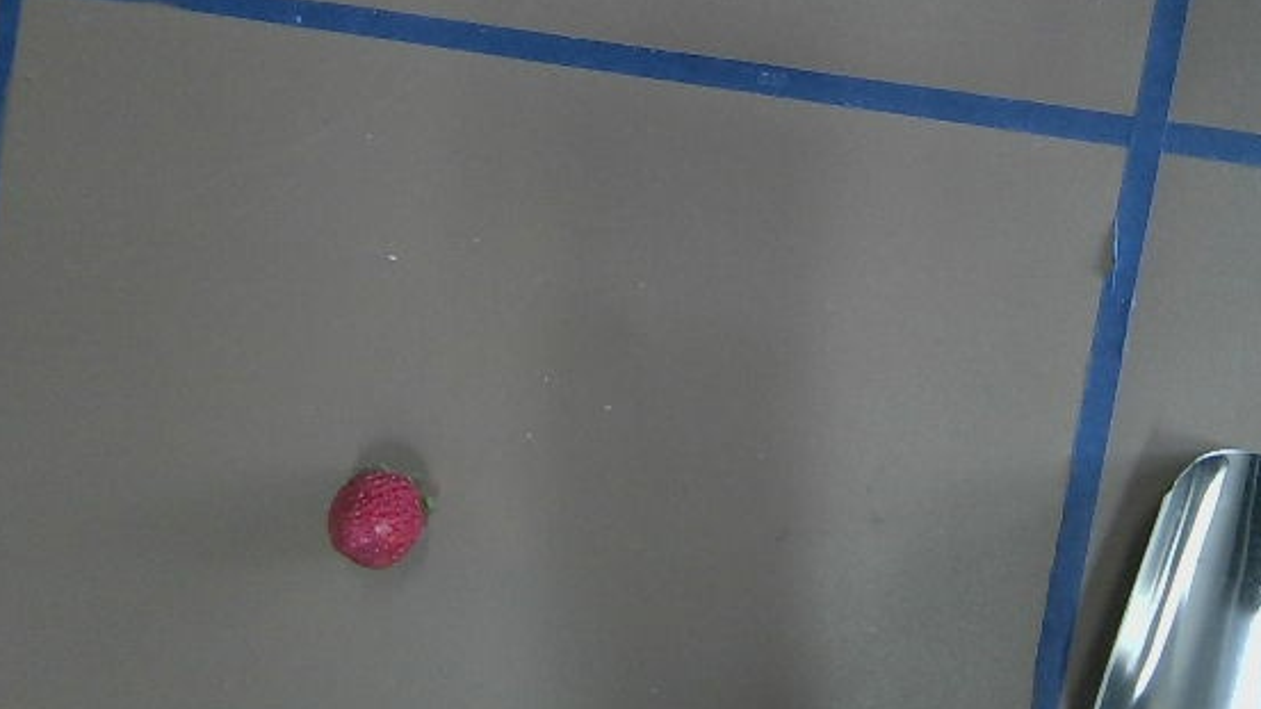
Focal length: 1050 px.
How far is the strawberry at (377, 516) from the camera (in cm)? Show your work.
Physical span ≈ 3.1 cm
Opposite edges: (340, 488), (413, 543)
Apparent span = √((413 − 340)² + (543 − 488)²) = 91 px
Distance from the camera = focal length × physical span ÷ apparent span = 1050 × 3.1 ÷ 91 = 35.8 cm
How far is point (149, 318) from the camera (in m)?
0.377
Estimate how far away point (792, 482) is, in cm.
35.1
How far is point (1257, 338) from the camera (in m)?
0.331
